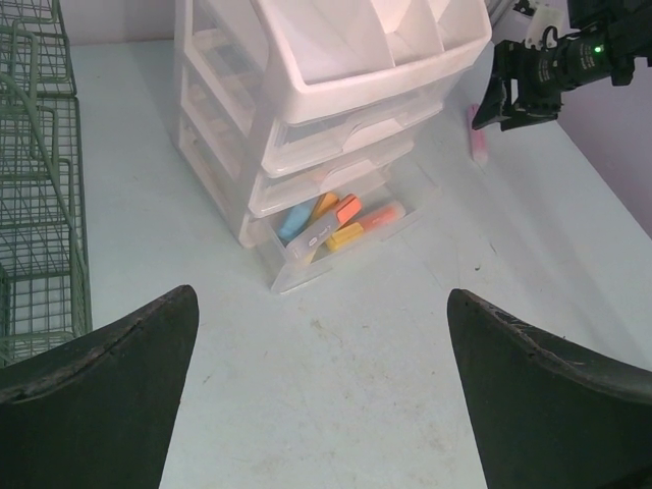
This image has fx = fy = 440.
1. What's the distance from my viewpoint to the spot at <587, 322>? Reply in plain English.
Its depth is about 58.7 centimeters.
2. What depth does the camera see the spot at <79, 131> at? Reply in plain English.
Depth: 48.1 centimeters.
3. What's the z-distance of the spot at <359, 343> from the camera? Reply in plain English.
About 46.9 centimeters from the camera.
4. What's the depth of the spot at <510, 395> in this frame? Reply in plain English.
Roughly 9.9 centimeters from the viewpoint.
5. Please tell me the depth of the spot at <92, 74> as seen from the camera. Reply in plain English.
It's about 52.4 centimeters away.
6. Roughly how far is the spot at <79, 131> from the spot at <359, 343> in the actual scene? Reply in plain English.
Close to 38.5 centimeters.
